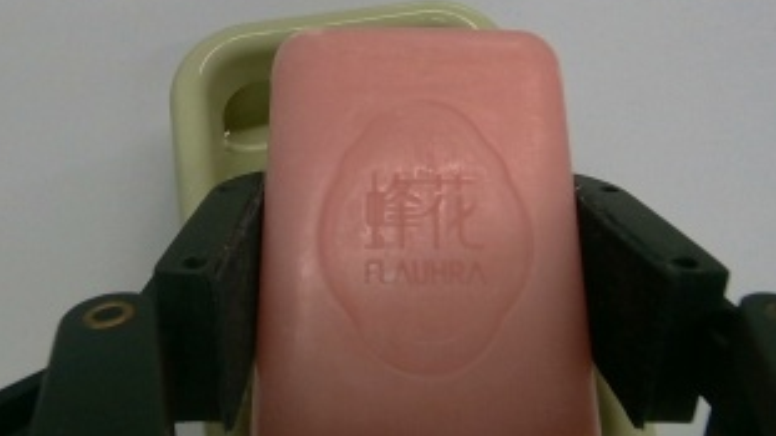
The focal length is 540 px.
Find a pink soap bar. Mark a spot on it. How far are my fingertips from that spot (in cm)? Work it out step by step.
Where the fingertips would meet: at (400, 218), depth ≈ 11.4 cm
Pink soap bar: at (425, 364), depth ≈ 7.6 cm
Ahead = object depth - fingertip depth = 7.6 - 11.4 = -3.8 cm
Right of the fingertips ≈ 0.0 cm
Down from the fingertips ≈ 1.8 cm
Total distance = √(ahead² + right² + down²) = √((-3.8)² + 0.0² + 1.8²) = 4.2 cm
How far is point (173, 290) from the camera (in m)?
0.068
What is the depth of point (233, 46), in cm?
13.0
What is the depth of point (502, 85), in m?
0.088
